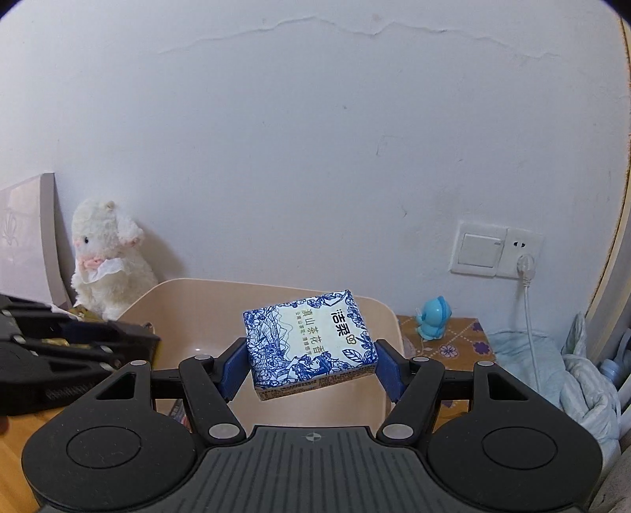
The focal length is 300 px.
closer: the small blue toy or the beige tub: The beige tub.
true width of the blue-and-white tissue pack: 2.2 inches.
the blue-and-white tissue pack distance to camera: 5.2 inches.
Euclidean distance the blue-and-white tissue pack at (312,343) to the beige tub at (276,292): 8.6 inches.
